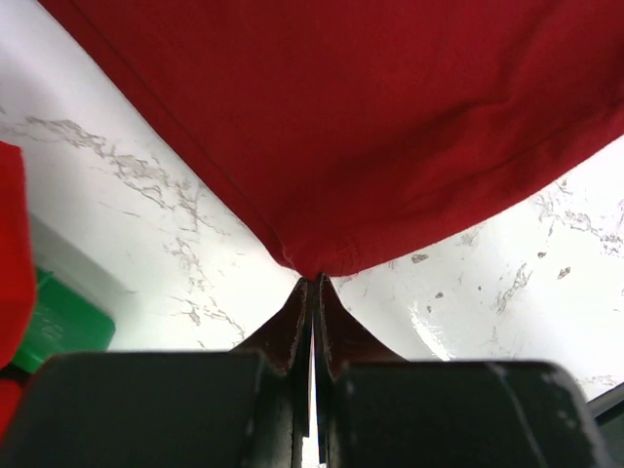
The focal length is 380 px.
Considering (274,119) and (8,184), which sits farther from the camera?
(274,119)

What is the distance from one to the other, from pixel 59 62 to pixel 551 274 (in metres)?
0.303

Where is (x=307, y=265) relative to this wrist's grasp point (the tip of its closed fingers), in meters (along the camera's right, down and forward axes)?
(-0.004, -0.002, 0.067)

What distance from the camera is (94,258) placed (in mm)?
212

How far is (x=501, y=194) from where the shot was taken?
21.2cm

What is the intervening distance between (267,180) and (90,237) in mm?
102

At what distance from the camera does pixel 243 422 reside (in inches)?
1.25

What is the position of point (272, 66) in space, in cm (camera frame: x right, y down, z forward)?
(-2.1, -8.0, 17.9)

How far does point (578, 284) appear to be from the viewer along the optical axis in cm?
25.9

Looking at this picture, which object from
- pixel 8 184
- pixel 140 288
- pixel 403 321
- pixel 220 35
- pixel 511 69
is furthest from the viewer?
pixel 403 321

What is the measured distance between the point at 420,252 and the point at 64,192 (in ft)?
0.656

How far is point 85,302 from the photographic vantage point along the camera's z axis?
0.708ft

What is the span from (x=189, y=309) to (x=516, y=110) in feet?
0.710

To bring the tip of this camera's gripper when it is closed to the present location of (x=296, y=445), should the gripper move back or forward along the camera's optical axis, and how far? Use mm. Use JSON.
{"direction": "back", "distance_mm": 82}

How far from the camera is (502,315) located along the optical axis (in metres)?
0.263

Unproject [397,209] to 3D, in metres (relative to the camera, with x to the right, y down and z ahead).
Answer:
(0.044, -0.015, 0.211)

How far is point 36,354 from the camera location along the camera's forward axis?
0.547 ft

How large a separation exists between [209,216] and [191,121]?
5.1 centimetres

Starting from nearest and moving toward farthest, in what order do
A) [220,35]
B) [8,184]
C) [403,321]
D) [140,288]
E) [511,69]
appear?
[8,184] < [220,35] < [511,69] < [140,288] < [403,321]

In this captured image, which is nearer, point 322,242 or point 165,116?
point 165,116

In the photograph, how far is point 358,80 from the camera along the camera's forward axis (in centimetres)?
18.7

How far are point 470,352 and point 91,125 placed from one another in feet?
0.904

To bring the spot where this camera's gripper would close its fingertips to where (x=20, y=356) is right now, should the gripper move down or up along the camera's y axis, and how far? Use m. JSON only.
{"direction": "down", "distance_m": 0.033}

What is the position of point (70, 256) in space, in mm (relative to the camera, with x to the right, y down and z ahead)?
(-137, 12, 210)

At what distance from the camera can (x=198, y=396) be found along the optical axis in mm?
32

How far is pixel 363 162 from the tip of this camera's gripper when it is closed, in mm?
86
